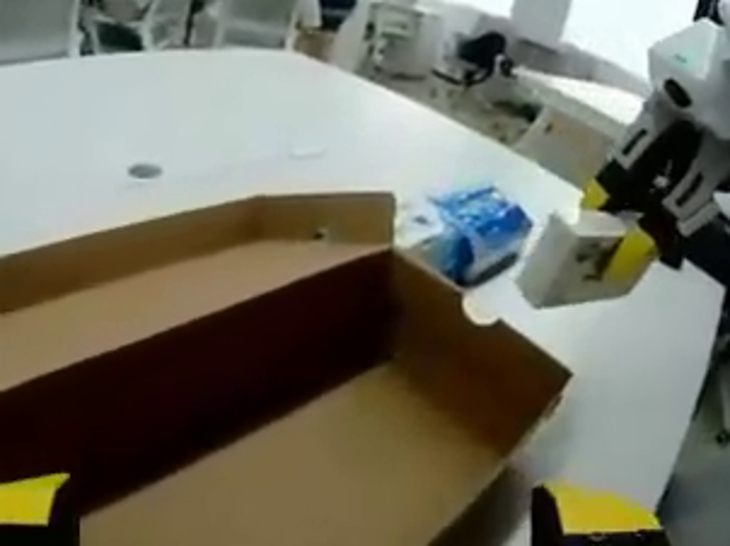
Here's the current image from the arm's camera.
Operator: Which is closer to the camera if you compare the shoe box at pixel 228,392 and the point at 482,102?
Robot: shoe box at pixel 228,392
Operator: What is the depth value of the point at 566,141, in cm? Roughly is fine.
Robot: 244
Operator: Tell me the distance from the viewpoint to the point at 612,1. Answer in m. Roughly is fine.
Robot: 4.01
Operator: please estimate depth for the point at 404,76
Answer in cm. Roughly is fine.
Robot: 461
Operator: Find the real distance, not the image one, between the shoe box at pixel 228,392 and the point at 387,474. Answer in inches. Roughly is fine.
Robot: 4
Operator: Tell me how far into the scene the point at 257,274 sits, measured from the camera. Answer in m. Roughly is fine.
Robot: 0.32
